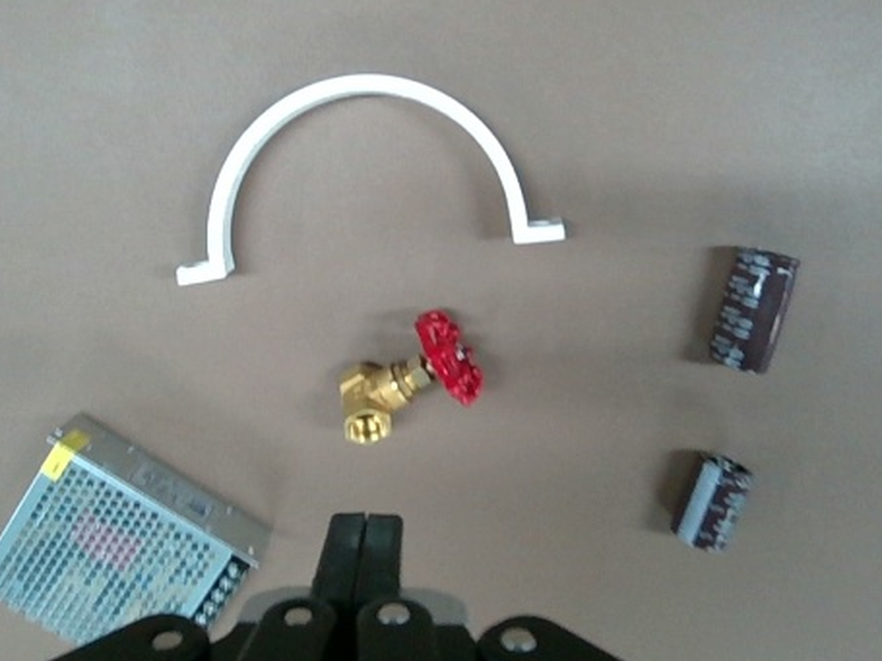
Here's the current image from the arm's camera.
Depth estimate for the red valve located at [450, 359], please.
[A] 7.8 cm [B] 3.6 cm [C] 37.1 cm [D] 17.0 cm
C
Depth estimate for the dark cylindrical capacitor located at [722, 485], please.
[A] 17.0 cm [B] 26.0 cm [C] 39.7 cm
C
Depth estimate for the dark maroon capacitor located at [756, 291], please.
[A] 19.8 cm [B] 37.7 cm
B
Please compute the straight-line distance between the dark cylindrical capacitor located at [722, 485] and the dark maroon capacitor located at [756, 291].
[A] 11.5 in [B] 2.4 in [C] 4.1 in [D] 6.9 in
C
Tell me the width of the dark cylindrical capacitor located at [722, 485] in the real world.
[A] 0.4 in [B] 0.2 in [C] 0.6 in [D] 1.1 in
D
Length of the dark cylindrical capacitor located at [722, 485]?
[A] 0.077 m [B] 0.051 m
B
